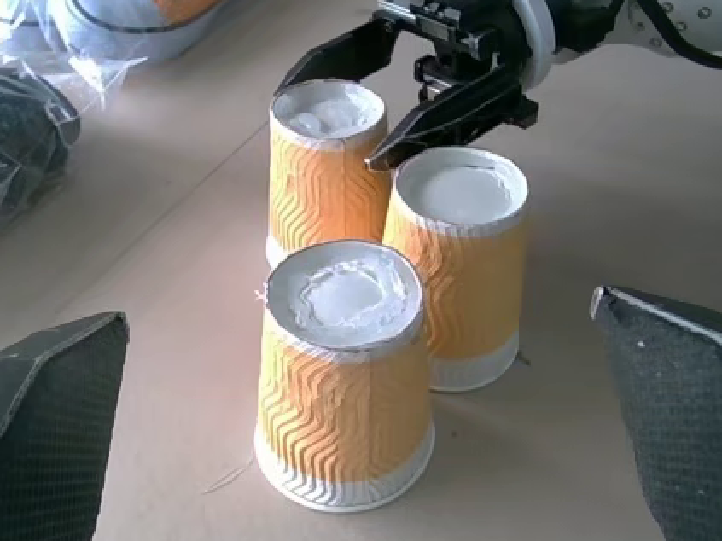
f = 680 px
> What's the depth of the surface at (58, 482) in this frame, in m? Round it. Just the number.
0.07
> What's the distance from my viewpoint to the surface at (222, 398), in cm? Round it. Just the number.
29
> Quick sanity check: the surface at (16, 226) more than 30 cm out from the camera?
Yep.
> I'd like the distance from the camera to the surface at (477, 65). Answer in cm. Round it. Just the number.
32
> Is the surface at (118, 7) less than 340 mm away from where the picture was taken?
Nope.
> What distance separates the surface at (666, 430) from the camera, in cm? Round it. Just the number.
9
